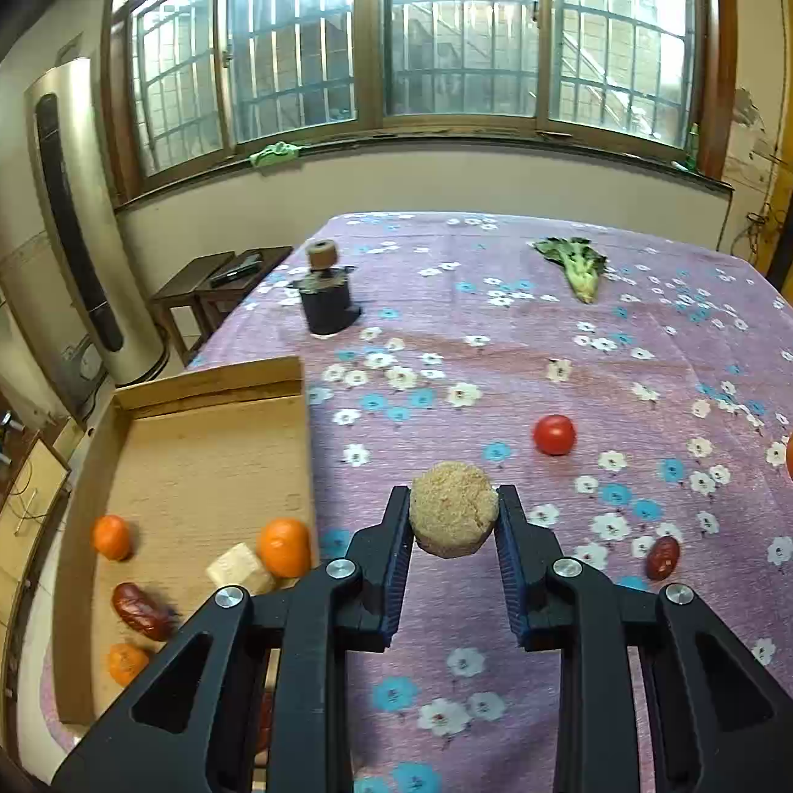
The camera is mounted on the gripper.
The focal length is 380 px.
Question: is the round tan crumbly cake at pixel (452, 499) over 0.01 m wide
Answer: yes

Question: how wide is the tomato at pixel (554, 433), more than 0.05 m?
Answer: no

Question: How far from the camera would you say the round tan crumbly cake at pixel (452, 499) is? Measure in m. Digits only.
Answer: 0.103

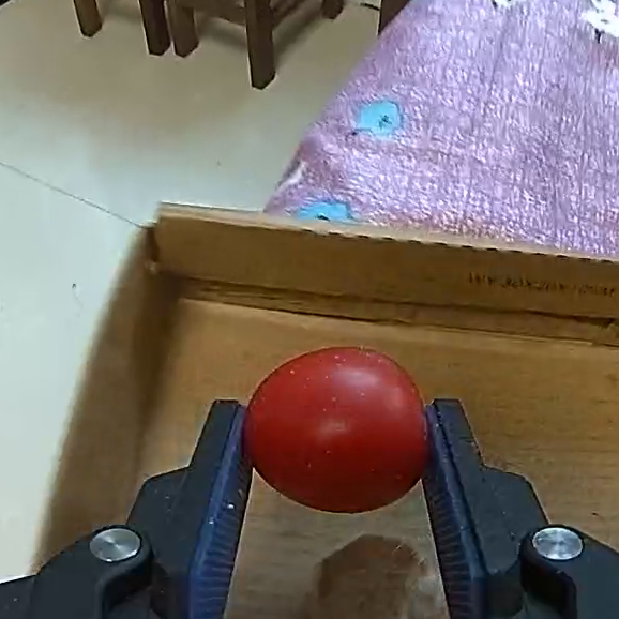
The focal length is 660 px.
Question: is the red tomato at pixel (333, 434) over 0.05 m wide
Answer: no

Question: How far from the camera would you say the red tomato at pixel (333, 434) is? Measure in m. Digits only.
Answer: 0.102

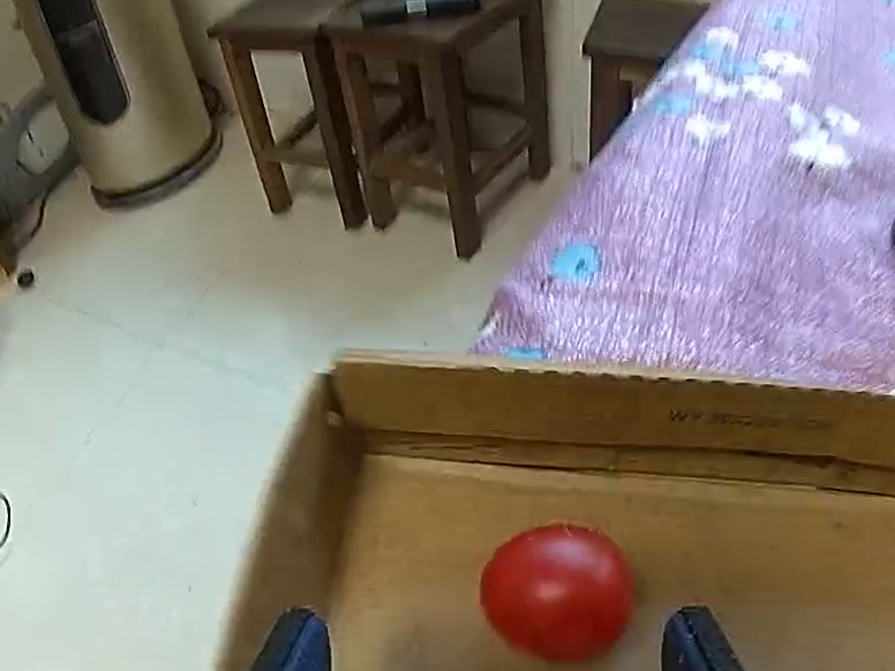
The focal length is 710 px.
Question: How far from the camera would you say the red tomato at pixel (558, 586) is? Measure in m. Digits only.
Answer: 0.142

